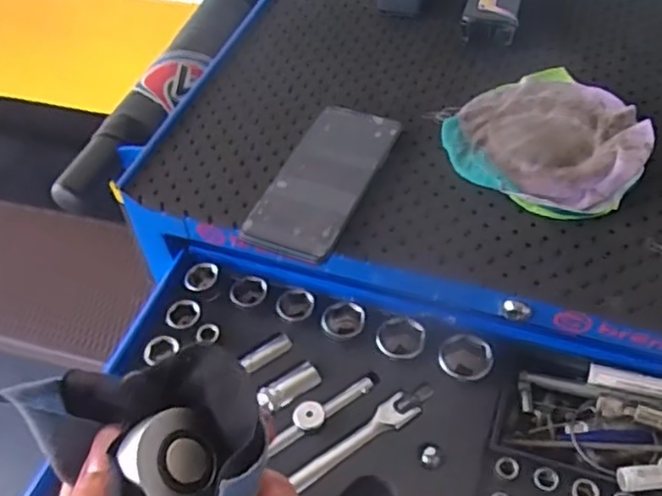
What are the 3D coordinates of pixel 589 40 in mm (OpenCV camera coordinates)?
(247, -198, 635)

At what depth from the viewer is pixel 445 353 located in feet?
1.712

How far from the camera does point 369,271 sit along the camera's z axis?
22.48 inches

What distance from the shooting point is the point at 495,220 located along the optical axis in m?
0.509

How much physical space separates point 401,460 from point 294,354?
0.394ft

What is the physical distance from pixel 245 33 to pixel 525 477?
50.0cm

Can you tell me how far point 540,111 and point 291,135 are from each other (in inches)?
8.51

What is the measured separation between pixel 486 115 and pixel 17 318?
1.061 m

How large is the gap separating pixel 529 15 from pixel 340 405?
42.3cm

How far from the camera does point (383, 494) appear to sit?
466mm

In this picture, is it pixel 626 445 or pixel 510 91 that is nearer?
pixel 626 445

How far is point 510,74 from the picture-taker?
0.618 m

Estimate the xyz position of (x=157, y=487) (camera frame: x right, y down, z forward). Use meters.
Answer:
(-0.051, 0.070, 0.195)

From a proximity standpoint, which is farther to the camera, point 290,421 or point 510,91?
point 510,91

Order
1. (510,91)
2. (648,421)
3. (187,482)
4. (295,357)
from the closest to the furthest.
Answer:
(187,482) < (648,421) < (295,357) < (510,91)

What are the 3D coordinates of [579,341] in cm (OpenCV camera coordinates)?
(18.3, 6.9, 49.0)

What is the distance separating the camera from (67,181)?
0.611 metres

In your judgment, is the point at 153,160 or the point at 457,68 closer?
the point at 153,160

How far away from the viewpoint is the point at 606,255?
19.00 inches

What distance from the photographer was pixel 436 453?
0.478m

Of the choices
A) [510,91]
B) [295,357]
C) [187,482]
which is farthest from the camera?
[510,91]

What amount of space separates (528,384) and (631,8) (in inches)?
15.90

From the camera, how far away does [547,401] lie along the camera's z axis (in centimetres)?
51.1
